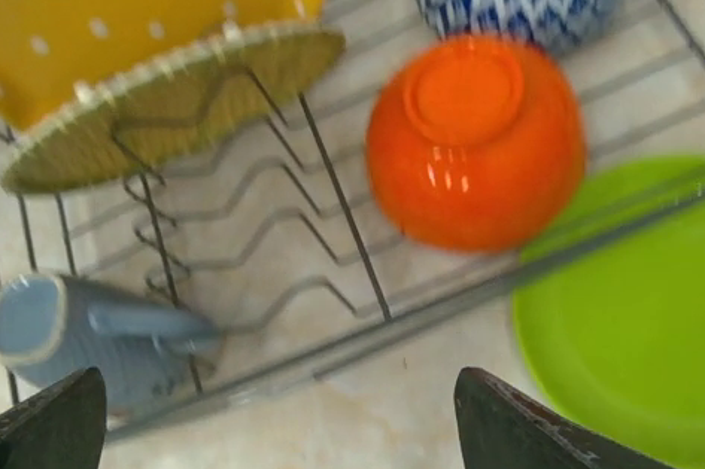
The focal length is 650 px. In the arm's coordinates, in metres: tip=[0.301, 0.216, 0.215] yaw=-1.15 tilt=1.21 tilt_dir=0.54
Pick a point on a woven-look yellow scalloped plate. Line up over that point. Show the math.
Woven-look yellow scalloped plate: pixel (173, 106)
Going straight down, the gripper lands at: (406, 449)
Gap right in the picture ≈ -0.100 m
Gap up in the picture ≈ 0.169 m
Picture right, in the arm's axes = (cos(yaw), sin(yaw)) = (cos(-1.15), sin(-1.15)) = (0.408, -0.913)
Picture up, in the arm's axes = (-sin(yaw), cos(yaw)) = (0.913, 0.408)
Move = gap right × picture right + gap up × picture up = -0.100 × (0.408, -0.913) + 0.169 × (0.913, 0.408) = (0.113, 0.160) m
Goal = tip + move = (0.301, 0.216) + (0.113, 0.160) = (0.414, 0.376) m
Length of the move = √(0.113² + 0.160²) = 0.196 m
Lined up before moving (within 0.02 m)? 0.196 ≥ 0.02, so no
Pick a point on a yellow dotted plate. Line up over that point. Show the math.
Yellow dotted plate: pixel (58, 3)
Going straight down, the gripper lands at: (406, 449)
Gap right in the picture ≈ -0.139 m
Gap up in the picture ≈ 0.204 m
Picture right, in the arm's axes = (cos(yaw), sin(yaw)) = (cos(-1.15), sin(-1.15)) = (0.408, -0.913)
Picture up, in the arm's axes = (-sin(yaw), cos(yaw)) = (0.913, 0.408)
Move = gap right × picture right + gap up × picture up = -0.139 × (0.408, -0.913) + 0.204 × (0.913, 0.408) = (0.130, 0.210) m
Goal = tip + move = (0.301, 0.216) + (0.130, 0.210) = (0.431, 0.426) m
Length of the move = √(0.130² + 0.210²) = 0.247 m
Lined up before moving (within 0.02 m)? 0.247 ≥ 0.02, so no
